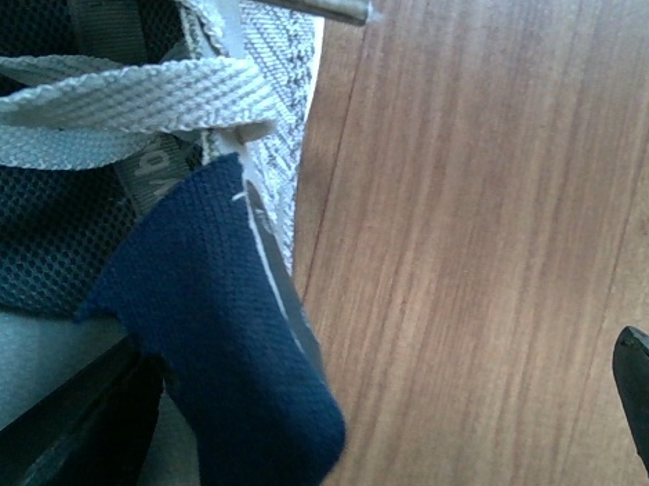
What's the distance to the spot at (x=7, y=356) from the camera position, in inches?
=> 3.9 inches
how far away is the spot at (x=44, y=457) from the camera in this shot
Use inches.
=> 2.7 inches
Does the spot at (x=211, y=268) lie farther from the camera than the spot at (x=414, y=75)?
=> No
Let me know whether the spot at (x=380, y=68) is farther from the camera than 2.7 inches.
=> Yes
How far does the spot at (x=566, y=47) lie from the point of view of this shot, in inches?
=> 6.9 inches
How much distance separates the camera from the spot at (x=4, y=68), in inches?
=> 3.6 inches
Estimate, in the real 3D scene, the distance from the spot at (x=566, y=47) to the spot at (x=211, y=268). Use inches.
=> 6.3 inches
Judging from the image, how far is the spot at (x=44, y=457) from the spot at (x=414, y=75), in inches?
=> 5.5 inches
